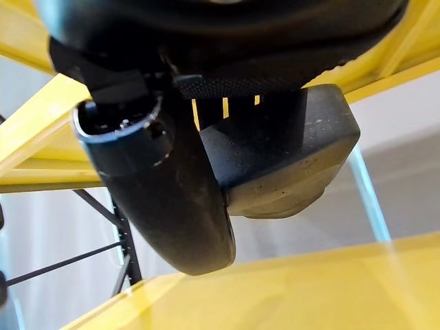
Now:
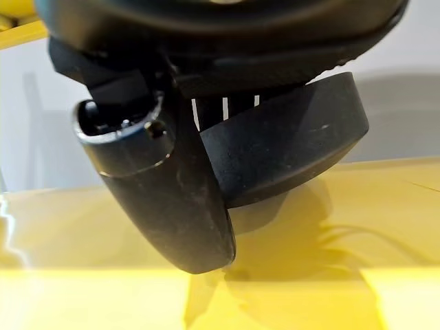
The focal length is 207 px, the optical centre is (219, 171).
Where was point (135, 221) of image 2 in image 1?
on the gripper
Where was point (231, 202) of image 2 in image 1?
on the gripper
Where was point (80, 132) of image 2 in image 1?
on the gripper
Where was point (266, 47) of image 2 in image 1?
on the gripper
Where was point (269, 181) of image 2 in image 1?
moved
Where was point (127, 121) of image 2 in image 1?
on the gripper
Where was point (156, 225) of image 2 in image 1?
on the gripper
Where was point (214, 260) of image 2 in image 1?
on the gripper
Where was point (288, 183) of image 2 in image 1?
on the gripper
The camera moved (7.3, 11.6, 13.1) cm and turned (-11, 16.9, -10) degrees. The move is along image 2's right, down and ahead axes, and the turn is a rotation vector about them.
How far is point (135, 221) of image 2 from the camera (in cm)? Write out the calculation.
Same point in image 1: it moves with the camera, so can't triangulate
Estimated depth ≈ 6.9 cm
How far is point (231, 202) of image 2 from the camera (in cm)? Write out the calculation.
Same point in image 1: it moves with the camera, so can't triangulate
Estimated depth ≈ 8.9 cm
